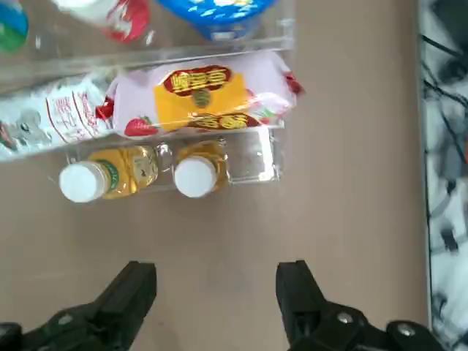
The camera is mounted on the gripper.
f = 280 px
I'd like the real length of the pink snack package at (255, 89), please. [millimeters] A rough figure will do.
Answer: 175 millimeters
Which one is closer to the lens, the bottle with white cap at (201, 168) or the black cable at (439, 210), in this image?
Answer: the bottle with white cap
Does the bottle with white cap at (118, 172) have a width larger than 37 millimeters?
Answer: yes
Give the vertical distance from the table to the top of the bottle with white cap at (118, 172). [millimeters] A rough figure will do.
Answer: 163 millimeters
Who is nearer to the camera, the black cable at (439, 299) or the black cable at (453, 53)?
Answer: the black cable at (453, 53)
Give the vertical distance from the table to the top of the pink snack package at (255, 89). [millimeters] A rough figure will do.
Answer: 179 millimeters
